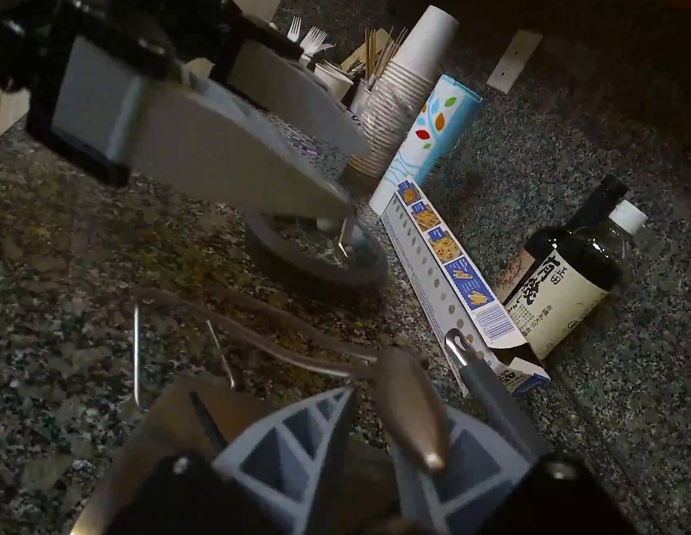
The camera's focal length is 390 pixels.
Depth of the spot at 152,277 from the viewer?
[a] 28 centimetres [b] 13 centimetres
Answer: [a]
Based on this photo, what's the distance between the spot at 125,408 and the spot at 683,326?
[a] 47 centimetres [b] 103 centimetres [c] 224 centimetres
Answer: [a]
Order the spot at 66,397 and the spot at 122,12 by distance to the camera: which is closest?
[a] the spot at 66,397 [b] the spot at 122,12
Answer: [b]
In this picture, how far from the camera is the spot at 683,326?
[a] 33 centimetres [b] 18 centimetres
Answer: [a]
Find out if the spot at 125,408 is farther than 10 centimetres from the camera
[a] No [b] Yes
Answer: [b]
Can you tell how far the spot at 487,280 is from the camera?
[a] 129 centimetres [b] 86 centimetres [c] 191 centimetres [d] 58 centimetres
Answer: [d]
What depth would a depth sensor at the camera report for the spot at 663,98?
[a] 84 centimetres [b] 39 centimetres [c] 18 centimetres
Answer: [b]
